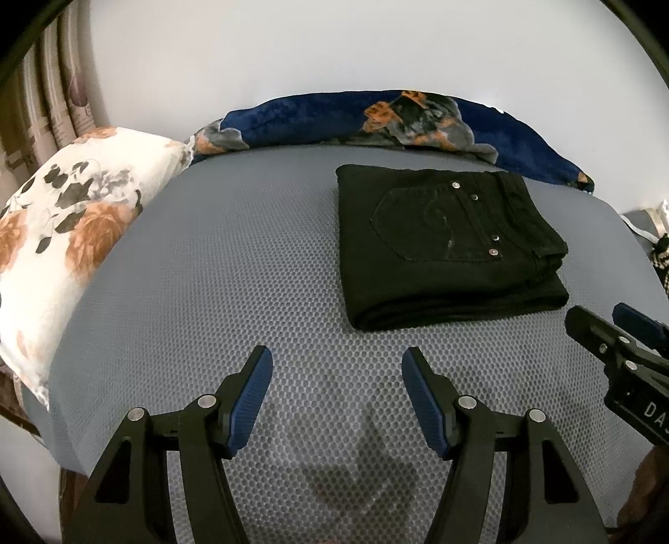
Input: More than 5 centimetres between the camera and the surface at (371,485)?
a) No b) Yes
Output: b
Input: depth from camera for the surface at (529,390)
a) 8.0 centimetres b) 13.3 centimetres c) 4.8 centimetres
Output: b
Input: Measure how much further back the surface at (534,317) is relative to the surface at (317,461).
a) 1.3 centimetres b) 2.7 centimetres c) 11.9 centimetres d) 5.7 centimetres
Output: d
